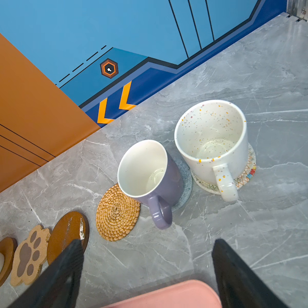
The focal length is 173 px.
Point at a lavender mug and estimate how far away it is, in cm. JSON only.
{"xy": [149, 173], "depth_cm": 33.3}
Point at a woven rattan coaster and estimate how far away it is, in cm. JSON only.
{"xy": [118, 213], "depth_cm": 34.5}
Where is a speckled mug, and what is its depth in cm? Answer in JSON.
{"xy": [210, 141], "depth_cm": 30.7}
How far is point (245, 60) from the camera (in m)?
0.384
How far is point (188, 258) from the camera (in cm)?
25.4
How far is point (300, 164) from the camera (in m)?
0.244
